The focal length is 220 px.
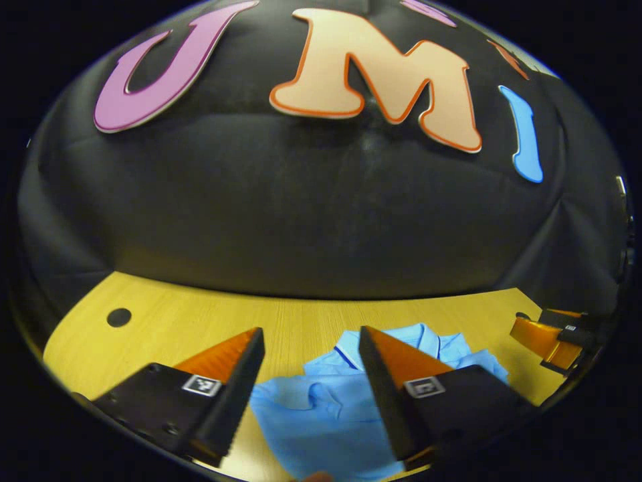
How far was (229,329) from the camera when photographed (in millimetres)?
248

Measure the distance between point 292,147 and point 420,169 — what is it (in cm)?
16.9

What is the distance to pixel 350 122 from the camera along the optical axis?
21.9cm

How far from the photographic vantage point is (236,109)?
0.643 feet

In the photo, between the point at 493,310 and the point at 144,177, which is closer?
the point at 144,177

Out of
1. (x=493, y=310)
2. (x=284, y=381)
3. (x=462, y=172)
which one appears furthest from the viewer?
(x=493, y=310)

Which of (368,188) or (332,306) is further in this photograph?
(332,306)

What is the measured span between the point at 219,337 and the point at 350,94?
1.267ft

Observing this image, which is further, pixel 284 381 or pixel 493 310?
pixel 493 310

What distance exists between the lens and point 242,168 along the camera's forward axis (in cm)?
23.0

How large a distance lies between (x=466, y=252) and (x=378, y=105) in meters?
0.296

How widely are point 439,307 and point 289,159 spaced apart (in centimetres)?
36.7

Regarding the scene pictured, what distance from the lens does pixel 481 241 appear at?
301 mm

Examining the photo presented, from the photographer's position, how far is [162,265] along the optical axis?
0.280m

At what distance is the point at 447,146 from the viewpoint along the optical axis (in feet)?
0.785

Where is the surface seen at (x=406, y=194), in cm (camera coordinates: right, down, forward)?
(11.4, -7.1, 26.4)

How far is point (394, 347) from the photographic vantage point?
0.350 ft

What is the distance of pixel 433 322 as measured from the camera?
0.969ft

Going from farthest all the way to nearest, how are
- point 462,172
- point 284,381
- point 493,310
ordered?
point 493,310, point 462,172, point 284,381

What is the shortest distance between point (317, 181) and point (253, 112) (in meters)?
0.128

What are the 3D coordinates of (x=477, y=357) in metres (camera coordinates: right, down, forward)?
(0.215, 0.179, 0.188)

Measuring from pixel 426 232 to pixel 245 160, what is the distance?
273 mm

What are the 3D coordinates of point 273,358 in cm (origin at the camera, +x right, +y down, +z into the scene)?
(-5.6, 15.8, 21.4)
